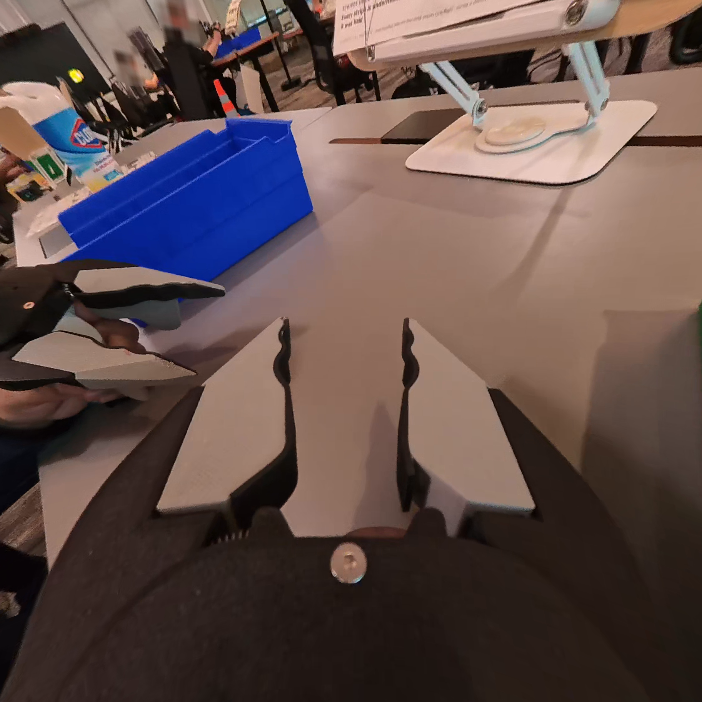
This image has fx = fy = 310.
The surface at (586,139) to the surface at (17,447), how far? No need to be exact.
Answer:
61cm
Give the depth of the surface at (126,189) relative to the camera. No need to be exact.
Answer:
44cm
Is the surface at (49,338) or is the surface at (586,139) the farther one from the camera?
Answer:
The surface at (586,139)
Please compare the surface at (17,447) and the surface at (305,30) and say which is nearer to the camera.
Answer:
The surface at (17,447)
